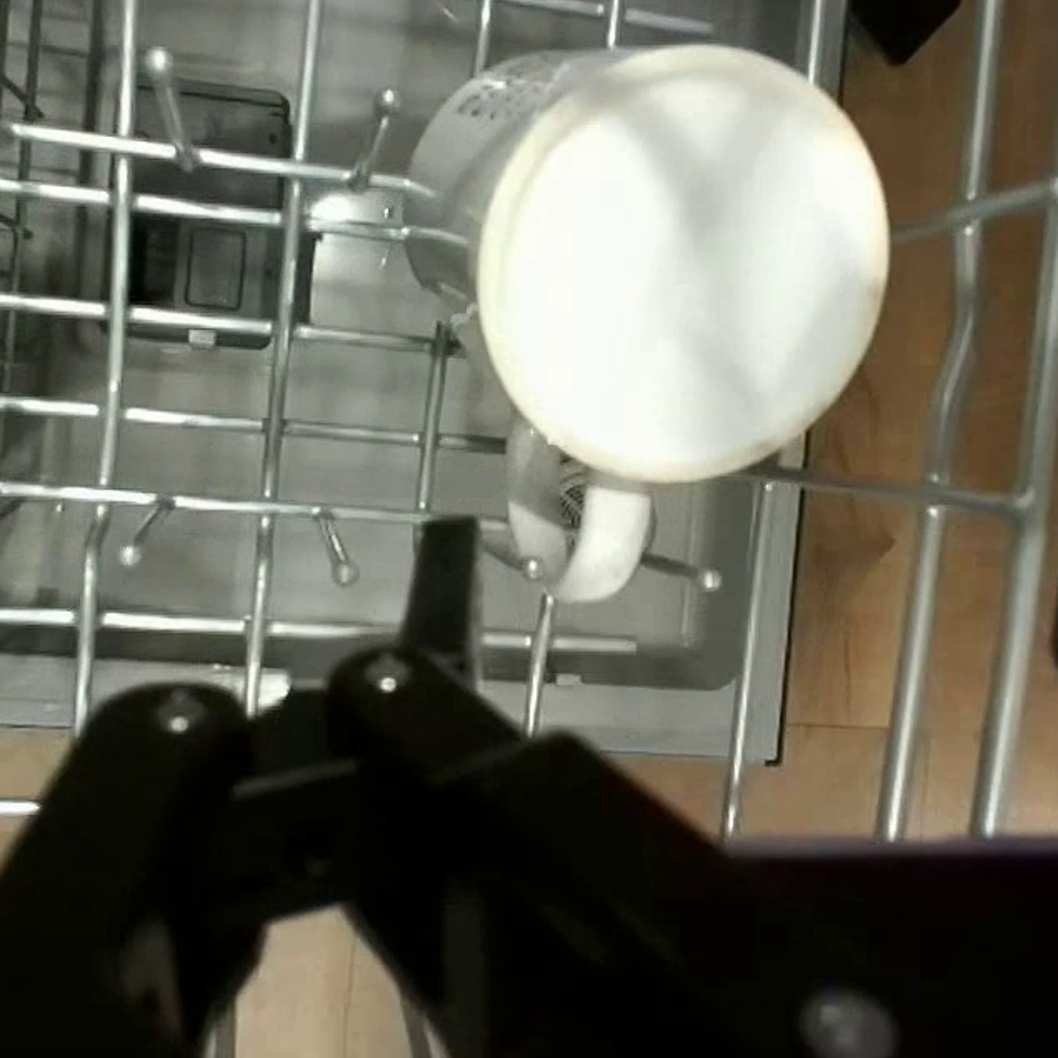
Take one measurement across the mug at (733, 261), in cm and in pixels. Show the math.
Physical span ≈ 8.2 cm
Opposite edges: (478, 358), (885, 204)
Span in pixels = √((885 − 478)² + (358 − 204)²) = 435 px
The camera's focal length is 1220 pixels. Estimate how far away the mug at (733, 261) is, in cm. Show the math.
Distance from the camera = focal length × physical span ÷ span in pixels = 1220 × 8.2 ÷ 435 = 23.0 cm
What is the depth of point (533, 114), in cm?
21.9
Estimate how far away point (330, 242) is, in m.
0.708
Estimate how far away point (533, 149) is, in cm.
21.2
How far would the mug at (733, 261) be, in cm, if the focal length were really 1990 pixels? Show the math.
Distance from the camera = focal length × physical span ÷ span in pixels = 1990 × 8.2 ÷ 435 = 37.5 cm
